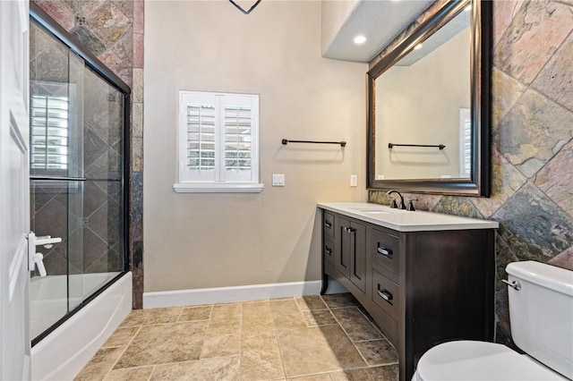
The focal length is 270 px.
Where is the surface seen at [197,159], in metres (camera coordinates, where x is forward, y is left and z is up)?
(2.38, 0.80, 0.28)

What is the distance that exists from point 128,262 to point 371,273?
6.58 feet

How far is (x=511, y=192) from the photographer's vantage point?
1357 millimetres

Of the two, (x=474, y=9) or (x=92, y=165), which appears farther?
(x=92, y=165)

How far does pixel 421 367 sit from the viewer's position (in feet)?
3.22

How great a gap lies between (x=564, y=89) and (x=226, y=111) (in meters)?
2.18

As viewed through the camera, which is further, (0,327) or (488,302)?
(488,302)

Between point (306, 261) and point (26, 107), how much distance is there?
229 cm

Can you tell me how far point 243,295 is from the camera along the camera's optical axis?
8.13 feet

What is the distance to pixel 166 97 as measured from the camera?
91.8 inches

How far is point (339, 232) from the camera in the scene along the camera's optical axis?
2.21 m

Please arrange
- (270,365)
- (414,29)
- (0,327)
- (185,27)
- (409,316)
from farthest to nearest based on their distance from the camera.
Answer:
1. (185,27)
2. (414,29)
3. (270,365)
4. (409,316)
5. (0,327)

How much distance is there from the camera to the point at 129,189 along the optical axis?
2307 millimetres

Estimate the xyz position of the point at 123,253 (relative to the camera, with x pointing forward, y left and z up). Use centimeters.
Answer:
(227, 140, -54)

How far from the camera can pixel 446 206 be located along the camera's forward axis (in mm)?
1773

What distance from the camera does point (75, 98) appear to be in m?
1.85

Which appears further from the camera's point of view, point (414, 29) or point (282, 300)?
point (282, 300)

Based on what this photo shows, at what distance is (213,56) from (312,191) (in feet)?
5.08

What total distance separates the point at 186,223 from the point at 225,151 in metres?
0.73

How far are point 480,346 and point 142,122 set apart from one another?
2.68m

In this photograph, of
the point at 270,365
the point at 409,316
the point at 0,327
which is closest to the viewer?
the point at 0,327

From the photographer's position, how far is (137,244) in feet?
7.59

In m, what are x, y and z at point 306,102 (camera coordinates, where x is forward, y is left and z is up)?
(2.59, -0.20, 0.86)
